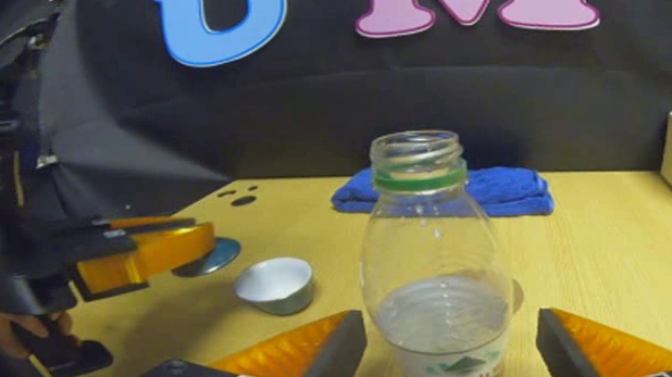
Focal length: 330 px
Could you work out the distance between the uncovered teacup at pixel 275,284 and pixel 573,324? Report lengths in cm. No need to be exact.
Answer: 33 centimetres
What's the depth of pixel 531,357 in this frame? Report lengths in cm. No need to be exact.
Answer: 19 centimetres
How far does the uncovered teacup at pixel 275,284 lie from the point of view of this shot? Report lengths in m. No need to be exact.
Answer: 0.37 metres
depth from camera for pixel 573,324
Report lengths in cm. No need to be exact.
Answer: 10 centimetres
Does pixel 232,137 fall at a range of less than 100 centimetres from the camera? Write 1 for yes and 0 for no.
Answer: 1
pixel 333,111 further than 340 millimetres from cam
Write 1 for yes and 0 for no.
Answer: 1
